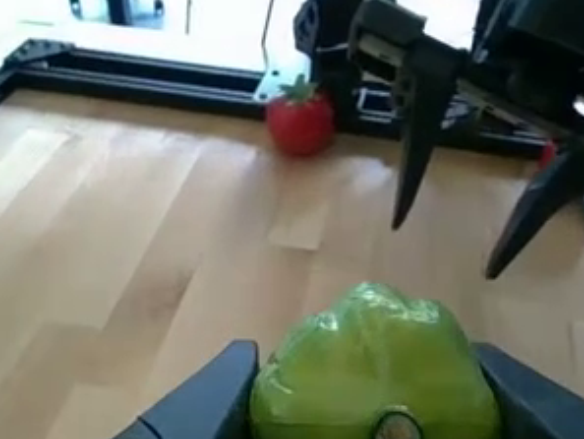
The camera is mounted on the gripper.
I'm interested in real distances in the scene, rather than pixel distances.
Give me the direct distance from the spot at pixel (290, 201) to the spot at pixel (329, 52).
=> 15.9 centimeters.
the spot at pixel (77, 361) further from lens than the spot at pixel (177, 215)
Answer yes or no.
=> No.
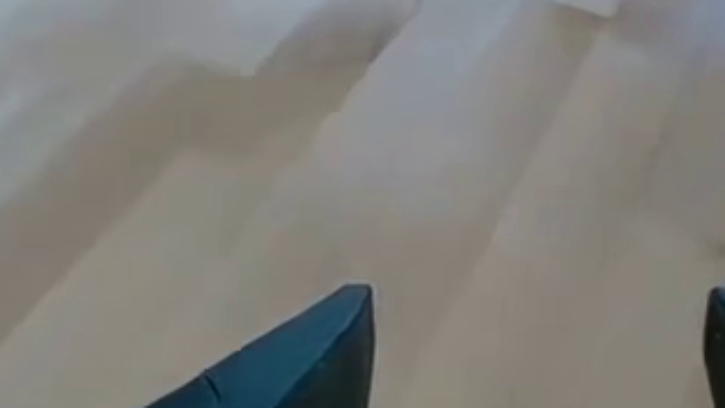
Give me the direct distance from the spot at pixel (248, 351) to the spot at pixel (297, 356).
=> 0.6 centimeters.
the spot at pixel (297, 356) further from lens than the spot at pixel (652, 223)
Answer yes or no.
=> No.
